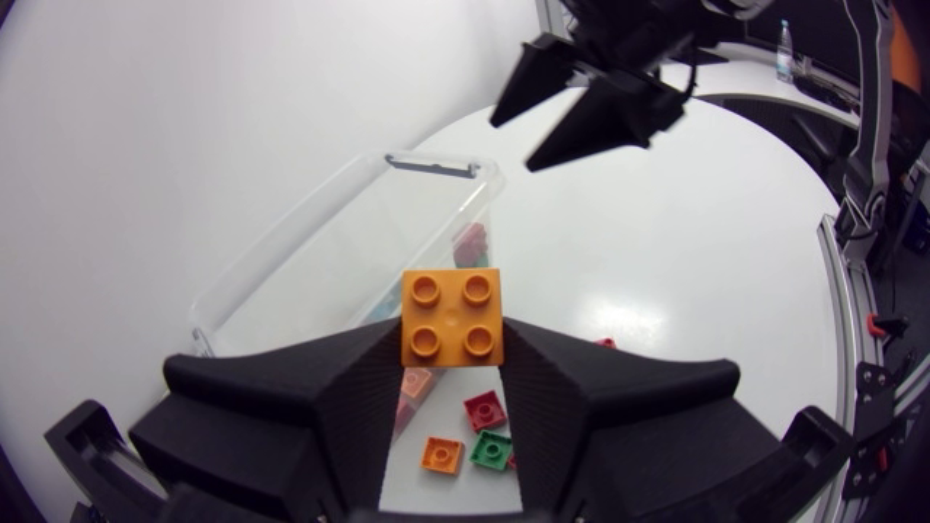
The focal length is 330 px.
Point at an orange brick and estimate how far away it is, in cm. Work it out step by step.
Location: (451, 305)
Edges: (401, 319), (500, 316)
Apparent size = √((500 − 401)² + (319 − 316)²) = 99 px
True size ≈ 3.1 cm
Depth = focal length × true size / apparent size = 330 × 3.1 / 99 = 10.3 cm
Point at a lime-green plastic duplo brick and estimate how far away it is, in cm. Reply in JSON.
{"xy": [496, 445], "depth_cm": 24.2}
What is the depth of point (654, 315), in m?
0.31
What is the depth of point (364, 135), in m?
0.67
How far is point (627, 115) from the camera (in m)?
0.16
